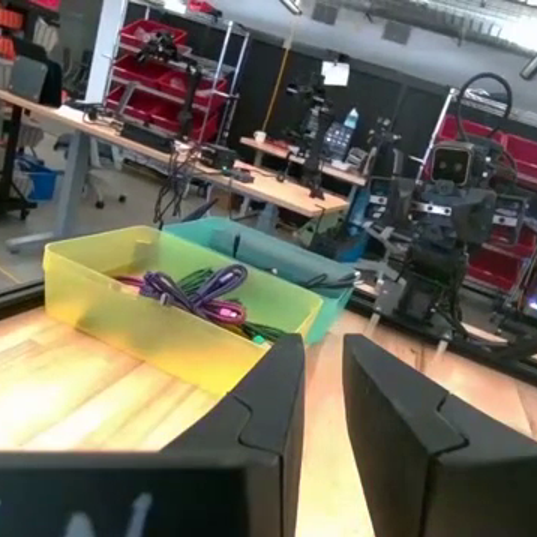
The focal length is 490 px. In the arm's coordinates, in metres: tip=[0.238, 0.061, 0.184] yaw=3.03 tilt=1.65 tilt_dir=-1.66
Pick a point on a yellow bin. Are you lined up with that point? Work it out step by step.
Yellow bin: pixel (150, 318)
Going straight down, the gripper lands: below the image
Gap right in the image ≈ -0.087 m
Gap up in the image ≈ 0.310 m
Image right, in the arm's axes = (cos(yaw), sin(yaw)) = (cos(3.03), sin(3.03)) = (-0.994, 0.111)
Image up, in the arm's axes = (-sin(yaw), cos(yaw)) = (-0.111, -0.994)
Move = gap right × image right + gap up × image up = -0.087 × (-0.994, 0.111) + 0.310 × (-0.111, -0.994) = (0.052, -0.318) m
Target = tip + move = (0.238, 0.061) + (0.052, -0.318) = (0.290, -0.257) m
Distance to move = √(0.052² + (-0.318)²) = 0.322 m
Lined up (within 0.02 m)? 0.322 ≥ 0.02, so no
